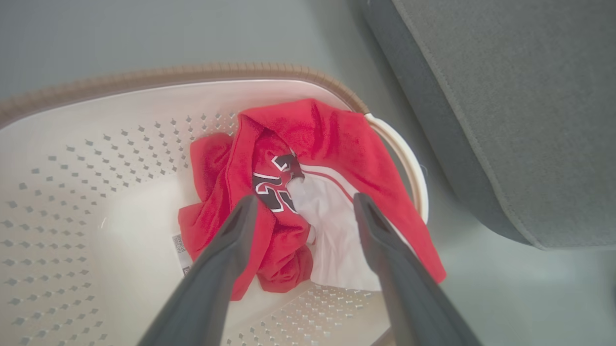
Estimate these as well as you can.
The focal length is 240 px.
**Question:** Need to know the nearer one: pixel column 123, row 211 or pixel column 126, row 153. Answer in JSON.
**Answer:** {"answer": "pixel column 126, row 153"}

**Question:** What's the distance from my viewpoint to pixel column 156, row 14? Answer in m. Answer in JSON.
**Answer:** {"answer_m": 0.352}

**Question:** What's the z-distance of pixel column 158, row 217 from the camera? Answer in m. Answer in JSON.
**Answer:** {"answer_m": 0.268}

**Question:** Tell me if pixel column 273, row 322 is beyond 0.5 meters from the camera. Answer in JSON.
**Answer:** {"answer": false}

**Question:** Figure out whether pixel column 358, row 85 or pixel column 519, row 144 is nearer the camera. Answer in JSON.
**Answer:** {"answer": "pixel column 519, row 144"}

